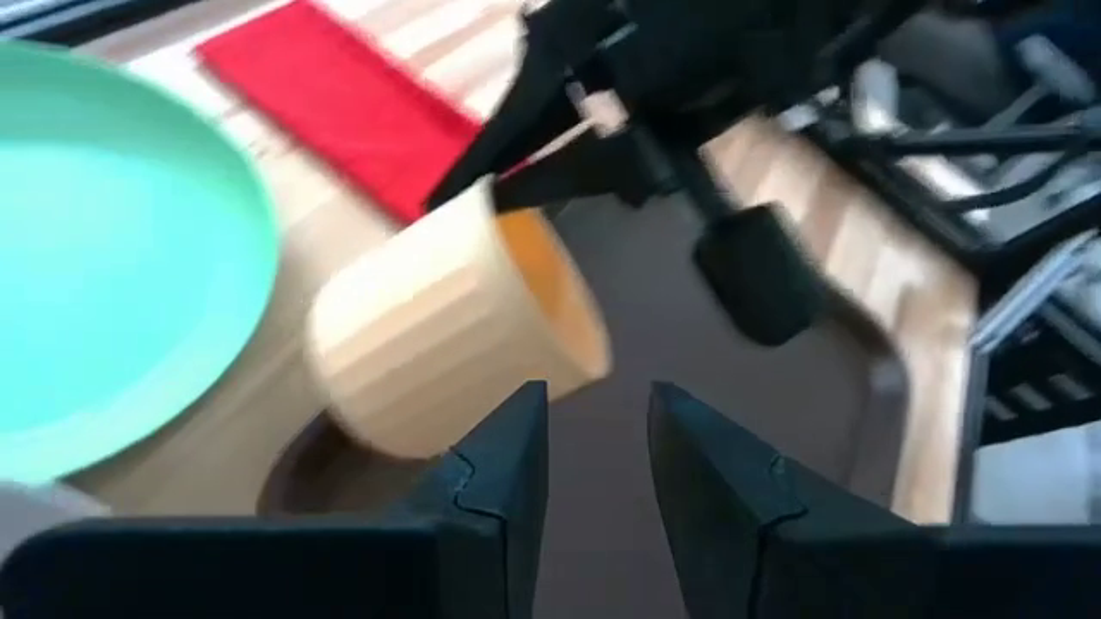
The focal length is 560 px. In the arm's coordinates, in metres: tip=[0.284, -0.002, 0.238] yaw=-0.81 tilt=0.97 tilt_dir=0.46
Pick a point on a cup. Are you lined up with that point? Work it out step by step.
Cup: pixel (451, 327)
Spot straight below the gripper: (399, 566)
Error right in the picture ≈ -0.020 m (measured in the arm's xy plane; from this camera angle, the point appears right of the landing spot)
Error up in the picture ≈ 0.049 m
Picture right, in the arm's axes = (cos(yaw), sin(yaw)) = (cos(-0.81), sin(-0.81)) = (0.689, -0.724)
Picture up, in the arm's axes = (-sin(yaw), cos(yaw)) = (0.724, 0.689)
Move = error right × picture right + error up × picture up = -0.020 × (0.689, -0.724) + 0.049 × (0.724, 0.689) = (0.022, 0.048) m
New position = tip + move = (0.284, -0.002) + (0.022, 0.048) = (0.306, 0.046) m
Distance to move = √(0.022² + 0.048²) = 0.053 m
Lined up (within 0.02 m)? 0.053 ≥ 0.02, so no
